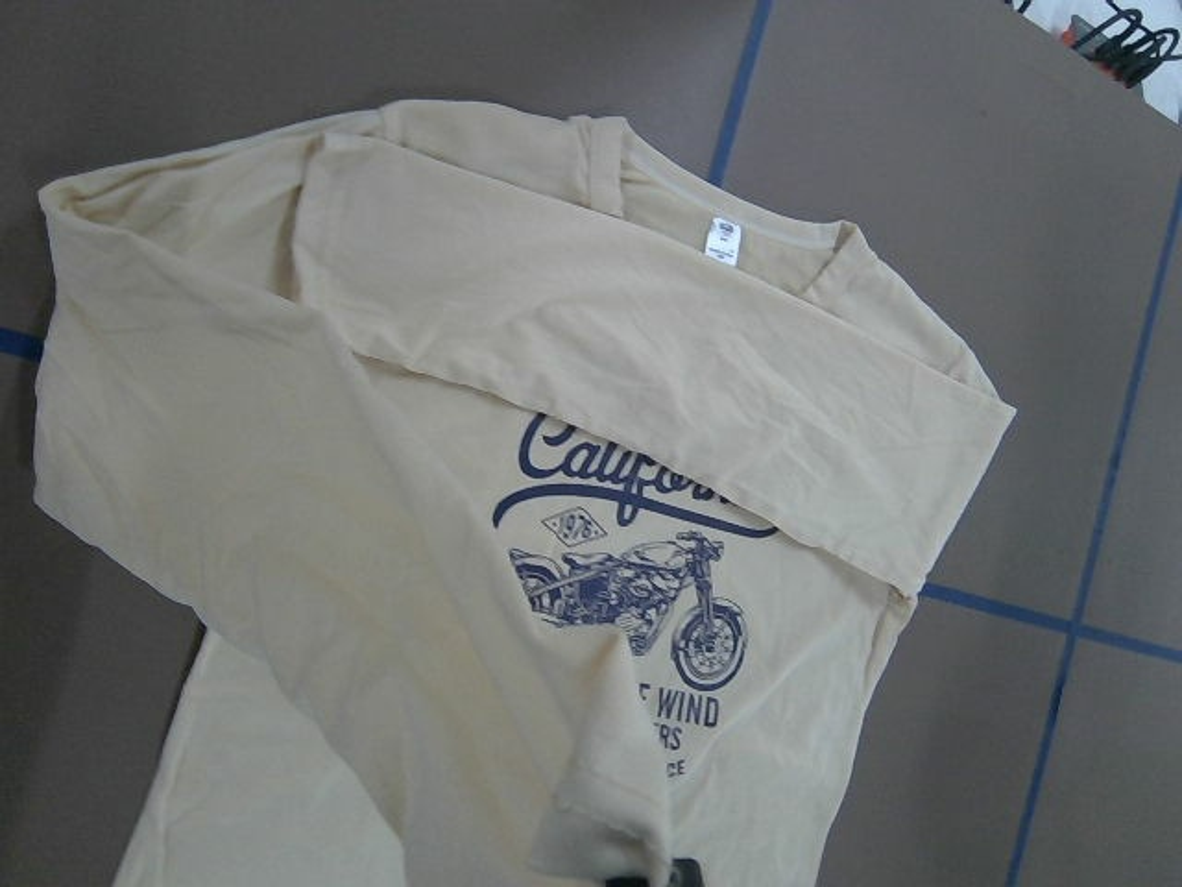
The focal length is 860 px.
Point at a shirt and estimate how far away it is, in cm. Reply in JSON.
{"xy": [372, 557], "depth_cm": 27.3}
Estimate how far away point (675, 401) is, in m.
0.485
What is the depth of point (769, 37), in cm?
50.5
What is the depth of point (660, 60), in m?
0.477
